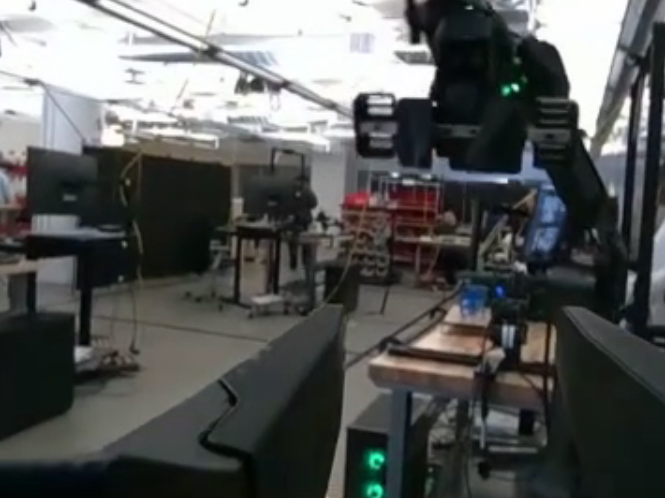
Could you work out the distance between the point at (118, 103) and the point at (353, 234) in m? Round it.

2.4

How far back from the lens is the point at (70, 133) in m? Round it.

5.5

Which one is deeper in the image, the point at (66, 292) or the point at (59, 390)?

point at (66, 292)

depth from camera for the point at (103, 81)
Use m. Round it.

5.6

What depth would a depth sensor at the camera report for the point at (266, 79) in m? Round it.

5.4

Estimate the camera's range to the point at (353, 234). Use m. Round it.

5.5

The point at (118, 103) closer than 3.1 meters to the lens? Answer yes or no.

No.

